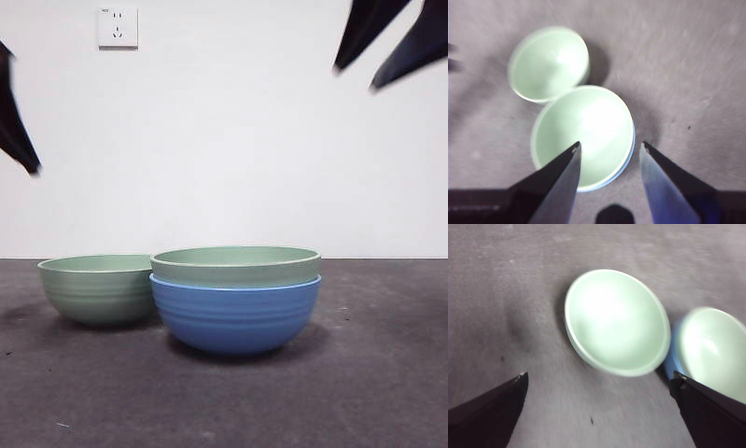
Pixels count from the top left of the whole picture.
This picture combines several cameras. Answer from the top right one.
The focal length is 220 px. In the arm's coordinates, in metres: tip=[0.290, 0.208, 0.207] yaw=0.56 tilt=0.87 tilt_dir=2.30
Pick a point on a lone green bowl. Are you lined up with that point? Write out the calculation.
Lone green bowl: at (548, 63)
Going straight down, the gripper lands at: (639, 189)
Offset right in the image ≈ -0.152 m
Offset up in the image ≈ 0.215 m
Image right, in the arm's axes = (cos(yaw), sin(yaw)) = (cos(0.56), sin(0.56)) = (0.847, 0.531)
Image up, in the arm's axes = (-sin(yaw), cos(yaw)) = (-0.531, 0.847)
Move = offset right × image right + offset up × image up = -0.152 × (0.847, 0.531) + 0.215 × (-0.531, 0.847) = (-0.243, 0.101) m
Target = tip + move = (0.290, 0.208) + (-0.243, 0.101) = (0.047, 0.309) m
Length of the move = √((-0.243)² + 0.101²) = 0.263 m
Lined up (within 0.02 m)? 0.263 ≥ 0.02, so no
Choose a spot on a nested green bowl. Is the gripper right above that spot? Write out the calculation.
Nested green bowl: at (581, 134)
Going straight down, the gripper lands at: (639, 189)
Offset right in the image ≈ -0.084 m
Offset up in the image ≈ 0.081 m
Image right, in the arm's axes = (cos(yaw), sin(yaw)) = (cos(0.56), sin(0.56)) = (0.847, 0.531)
Image up, in the arm's axes = (-sin(yaw), cos(yaw)) = (-0.531, 0.847)
Move = offset right × image right + offset up × image up = -0.084 × (0.847, 0.531) + 0.081 × (-0.531, 0.847) = (-0.114, 0.024) m
Target = tip + move = (0.290, 0.208) + (-0.114, 0.024) = (0.176, 0.232) m
Length of the move = √((-0.114)² + 0.024²) = 0.116 m
Lined up (within 0.02 m)? 0.116 ≥ 0.02, so no
